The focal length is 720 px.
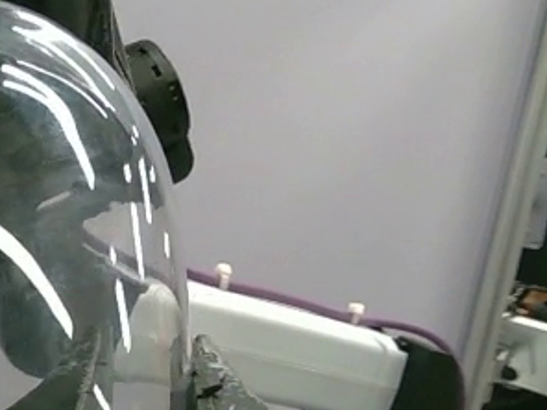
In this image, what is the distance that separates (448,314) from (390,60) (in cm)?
29.5

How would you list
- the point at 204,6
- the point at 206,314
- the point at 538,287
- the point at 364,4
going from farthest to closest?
1. the point at 538,287
2. the point at 364,4
3. the point at 204,6
4. the point at 206,314

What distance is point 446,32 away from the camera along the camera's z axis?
82.0 cm

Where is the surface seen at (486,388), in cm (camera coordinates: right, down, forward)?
(24.7, 21.7, 88.0)

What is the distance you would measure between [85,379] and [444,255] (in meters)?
0.774

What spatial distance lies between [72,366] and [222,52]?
2.142 feet

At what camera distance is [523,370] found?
3.824ft

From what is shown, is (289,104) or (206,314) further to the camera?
(289,104)

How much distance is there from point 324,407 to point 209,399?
324 millimetres

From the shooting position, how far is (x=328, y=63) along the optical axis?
78.0cm

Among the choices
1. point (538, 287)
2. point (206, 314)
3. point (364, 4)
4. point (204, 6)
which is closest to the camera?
point (206, 314)

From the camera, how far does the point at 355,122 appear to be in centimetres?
79.8

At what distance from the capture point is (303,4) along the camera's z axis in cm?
76.4

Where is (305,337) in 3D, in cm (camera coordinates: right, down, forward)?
(1.7, 7.3, 40.1)

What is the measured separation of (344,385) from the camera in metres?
0.415

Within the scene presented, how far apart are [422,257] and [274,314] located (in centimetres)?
47.7

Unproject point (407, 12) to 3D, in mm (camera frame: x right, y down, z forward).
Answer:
(137, -201, 802)

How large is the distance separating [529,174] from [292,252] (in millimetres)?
282

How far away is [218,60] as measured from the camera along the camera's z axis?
2.429 feet

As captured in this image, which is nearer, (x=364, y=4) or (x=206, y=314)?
(x=206, y=314)

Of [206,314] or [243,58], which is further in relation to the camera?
[243,58]

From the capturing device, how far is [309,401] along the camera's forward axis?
408 mm

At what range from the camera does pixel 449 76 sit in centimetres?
82.7
